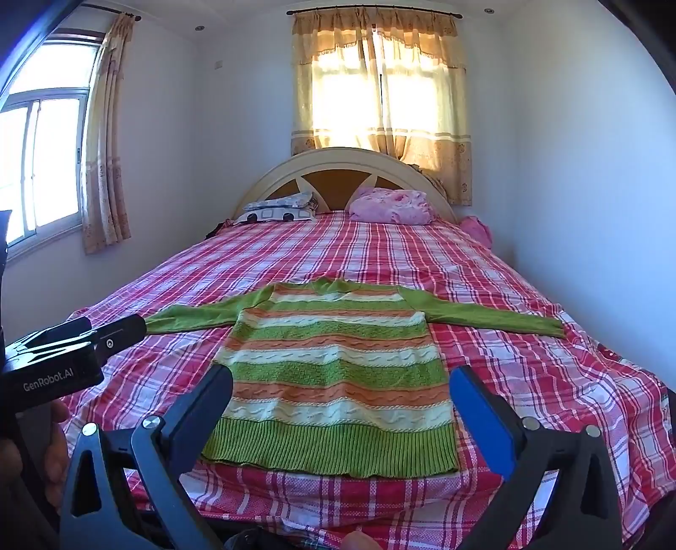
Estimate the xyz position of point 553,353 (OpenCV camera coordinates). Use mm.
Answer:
(465, 134, 418)

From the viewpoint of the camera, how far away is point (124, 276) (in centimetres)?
149.7

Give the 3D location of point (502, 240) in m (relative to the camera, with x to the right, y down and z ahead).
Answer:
(1.623, -0.515, 2.237)

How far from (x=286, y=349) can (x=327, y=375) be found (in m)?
0.106

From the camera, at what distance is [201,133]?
2.091m

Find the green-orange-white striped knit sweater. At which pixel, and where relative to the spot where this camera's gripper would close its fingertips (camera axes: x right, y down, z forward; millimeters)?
[334,372], offset (-13, 95, 279)

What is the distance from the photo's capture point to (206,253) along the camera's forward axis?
1.165 metres

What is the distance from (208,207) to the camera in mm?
2395

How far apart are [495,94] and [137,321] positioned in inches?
117.09

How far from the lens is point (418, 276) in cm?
83.0

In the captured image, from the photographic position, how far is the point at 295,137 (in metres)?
2.017

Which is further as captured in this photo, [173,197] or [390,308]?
[173,197]

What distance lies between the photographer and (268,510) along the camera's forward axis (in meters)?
0.227

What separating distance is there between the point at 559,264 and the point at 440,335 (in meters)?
1.719

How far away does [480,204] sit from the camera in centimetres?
213.8

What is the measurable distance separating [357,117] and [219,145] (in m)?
1.414

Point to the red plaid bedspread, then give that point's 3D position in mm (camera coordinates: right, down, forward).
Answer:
(528, 381), at (337, 161, 359)

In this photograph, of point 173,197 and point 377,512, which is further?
point 173,197

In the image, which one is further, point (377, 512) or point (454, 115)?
point (454, 115)
